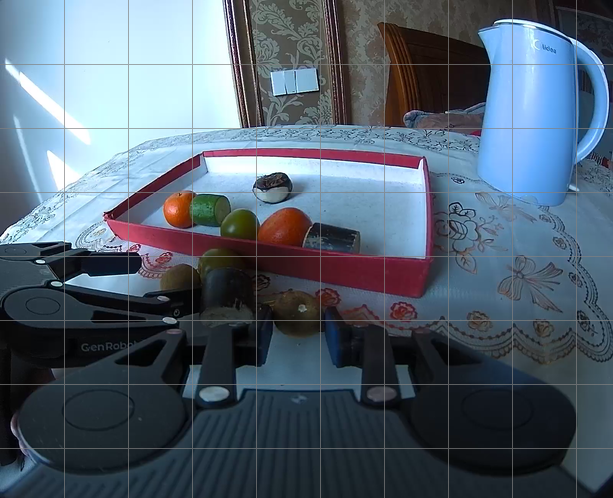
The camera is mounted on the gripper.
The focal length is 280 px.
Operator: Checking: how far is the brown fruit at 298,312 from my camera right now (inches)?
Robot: Roughly 5.4 inches from the viewpoint.
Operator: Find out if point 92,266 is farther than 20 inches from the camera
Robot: no
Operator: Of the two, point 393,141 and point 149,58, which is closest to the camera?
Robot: Should be point 393,141.
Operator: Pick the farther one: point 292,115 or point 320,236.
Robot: It's point 292,115.
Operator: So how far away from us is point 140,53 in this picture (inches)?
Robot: Looks like 28.0 inches.
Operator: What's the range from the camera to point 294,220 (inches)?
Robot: Close to 8.1 inches.
